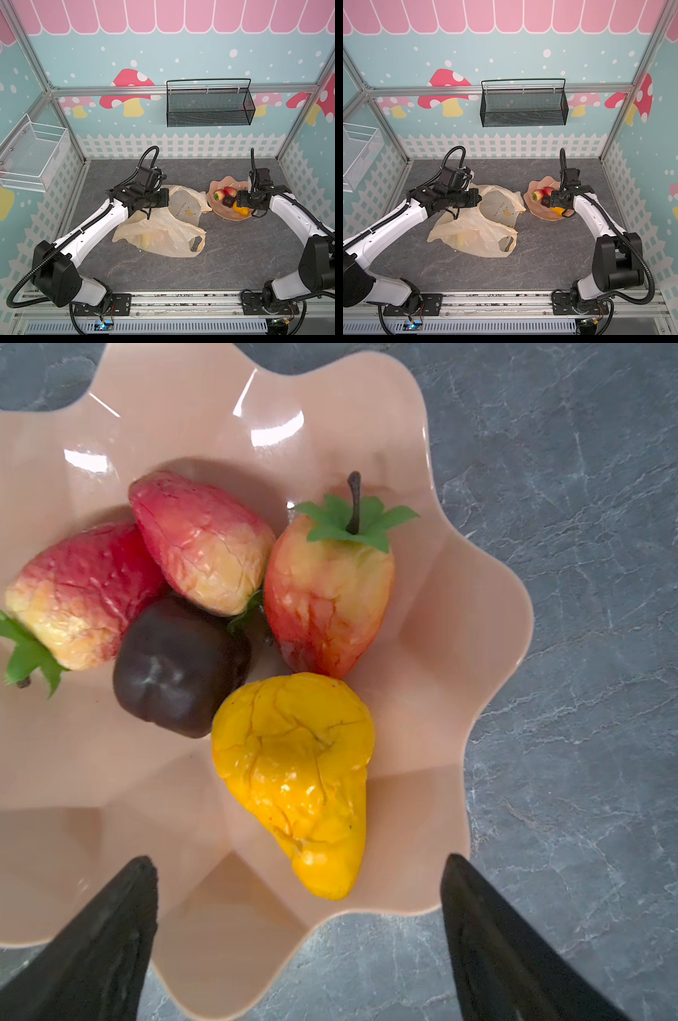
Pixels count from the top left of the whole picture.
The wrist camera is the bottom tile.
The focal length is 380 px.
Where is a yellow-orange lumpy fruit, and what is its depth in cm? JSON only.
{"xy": [293, 770], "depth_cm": 13.8}
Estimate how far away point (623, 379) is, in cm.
20.8
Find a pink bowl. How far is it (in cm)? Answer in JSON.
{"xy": [29, 783], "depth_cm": 17.8}
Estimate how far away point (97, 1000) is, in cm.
6.9
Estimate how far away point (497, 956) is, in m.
0.066
